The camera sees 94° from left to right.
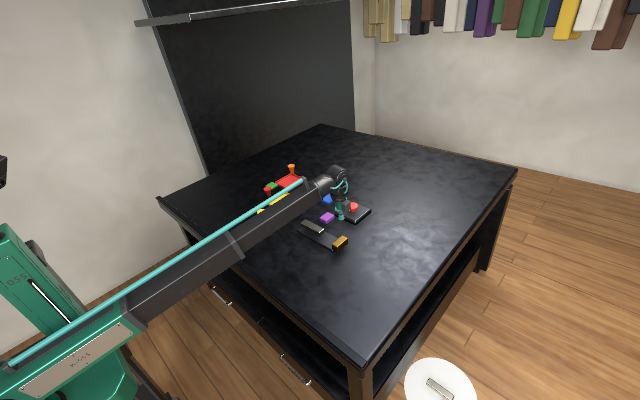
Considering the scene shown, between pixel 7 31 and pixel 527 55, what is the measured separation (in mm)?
3854

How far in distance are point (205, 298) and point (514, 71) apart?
11.465 feet

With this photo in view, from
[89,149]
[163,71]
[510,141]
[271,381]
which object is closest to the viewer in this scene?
[271,381]

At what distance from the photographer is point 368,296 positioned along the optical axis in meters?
1.106

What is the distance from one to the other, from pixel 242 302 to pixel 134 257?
1272mm

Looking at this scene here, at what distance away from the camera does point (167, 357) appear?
190.2cm

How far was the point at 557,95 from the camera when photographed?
2798 mm

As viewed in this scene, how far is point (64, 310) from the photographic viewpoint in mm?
811

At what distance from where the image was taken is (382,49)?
378.2cm

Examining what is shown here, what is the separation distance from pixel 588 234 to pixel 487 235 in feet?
3.657

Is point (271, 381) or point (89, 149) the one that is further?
point (89, 149)

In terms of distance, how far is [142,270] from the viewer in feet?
8.455

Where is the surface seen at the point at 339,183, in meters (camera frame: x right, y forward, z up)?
(0.068, 1.047, 0.058)

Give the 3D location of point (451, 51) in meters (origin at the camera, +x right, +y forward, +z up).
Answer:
(1.427, 3.245, 1.611)

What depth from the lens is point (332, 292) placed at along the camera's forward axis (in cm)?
113.9

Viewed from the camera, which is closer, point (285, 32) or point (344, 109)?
point (285, 32)

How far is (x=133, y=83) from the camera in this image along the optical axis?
2095mm

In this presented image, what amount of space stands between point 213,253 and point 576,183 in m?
3.535

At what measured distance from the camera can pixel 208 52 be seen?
2.276 metres

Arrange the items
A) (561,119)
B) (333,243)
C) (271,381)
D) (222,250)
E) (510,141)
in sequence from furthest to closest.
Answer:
(510,141) → (561,119) → (271,381) → (333,243) → (222,250)

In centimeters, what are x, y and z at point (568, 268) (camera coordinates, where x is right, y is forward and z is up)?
(177.1, 213.1, -48.8)

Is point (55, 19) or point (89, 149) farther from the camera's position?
point (89, 149)

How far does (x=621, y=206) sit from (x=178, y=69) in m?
3.811
